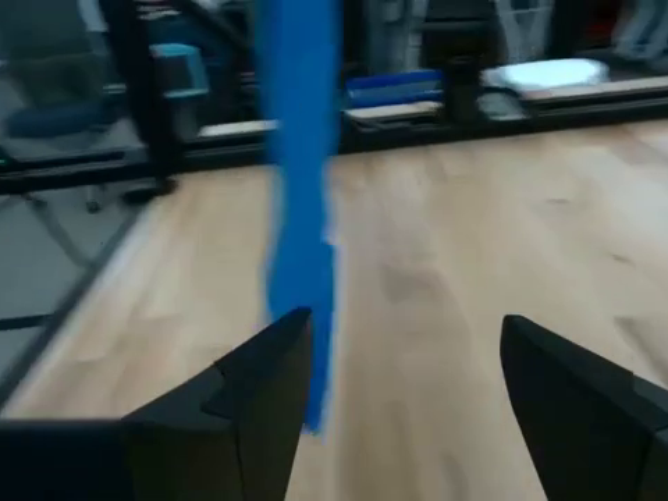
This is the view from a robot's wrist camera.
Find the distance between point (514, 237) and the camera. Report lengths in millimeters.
About 350 mm.

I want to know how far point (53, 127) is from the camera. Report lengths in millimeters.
About 2461 mm.

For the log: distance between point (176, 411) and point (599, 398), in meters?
About 0.061 m.

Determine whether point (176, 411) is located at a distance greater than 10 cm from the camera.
No.

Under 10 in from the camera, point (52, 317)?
No.

